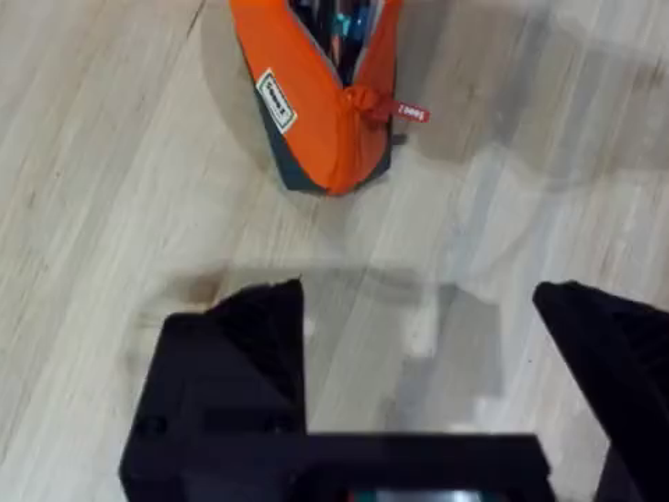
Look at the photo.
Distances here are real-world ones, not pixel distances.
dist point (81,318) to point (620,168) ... 40.0 cm
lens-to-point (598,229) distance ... 37.7 cm
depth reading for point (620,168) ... 38.5 cm
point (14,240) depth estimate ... 34.2 cm
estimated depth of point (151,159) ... 35.7 cm
